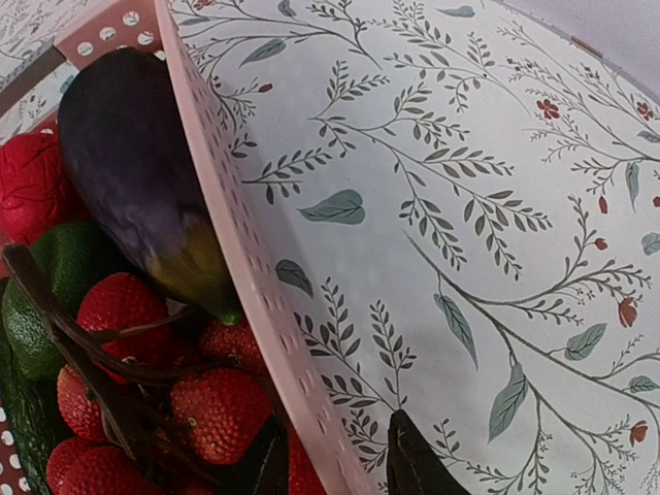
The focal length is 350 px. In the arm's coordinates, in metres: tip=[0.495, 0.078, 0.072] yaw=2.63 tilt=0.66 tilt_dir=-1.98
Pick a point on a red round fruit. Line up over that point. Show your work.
Red round fruit: pixel (42, 200)
Where the gripper would land: (336, 424)
Gap right in the image ≈ -0.149 m
Gap up in the image ≈ 0.086 m
Image right, in the arm's axes = (cos(yaw), sin(yaw)) = (cos(2.63), sin(2.63)) = (-0.872, 0.490)
Image up, in the arm's axes = (-sin(yaw), cos(yaw)) = (-0.490, -0.872)
Move = gap right × image right + gap up × image up = -0.149 × (-0.872, 0.490) + 0.086 × (-0.490, -0.872) = (0.088, -0.148) m
Goal = tip + move = (0.495, 0.078) + (0.088, -0.148) = (0.583, -0.070) m
Length of the move = √(0.088² + (-0.148)²) = 0.172 m
Lined up before the move (within 0.02 m)? 0.172 ≥ 0.02, so no
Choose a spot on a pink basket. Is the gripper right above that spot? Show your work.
Pink basket: pixel (120, 23)
Where the gripper would land: (336, 424)
Gap right in the image ≈ -0.100 m
Gap up in the image ≈ 0.166 m
Image right, in the arm's axes = (cos(yaw), sin(yaw)) = (cos(2.63), sin(2.63)) = (-0.872, 0.490)
Image up, in the arm's axes = (-sin(yaw), cos(yaw)) = (-0.490, -0.872)
Move = gap right × image right + gap up × image up = -0.100 × (-0.872, 0.490) + 0.166 × (-0.490, -0.872) = (0.006, -0.194) m
Goal = tip + move = (0.495, 0.078) + (0.006, -0.194) = (0.501, -0.116) m
Length of the move = √(0.006² + (-0.194)²) = 0.194 m
Lined up (within 0.02 m)? 0.194 ≥ 0.02, so no
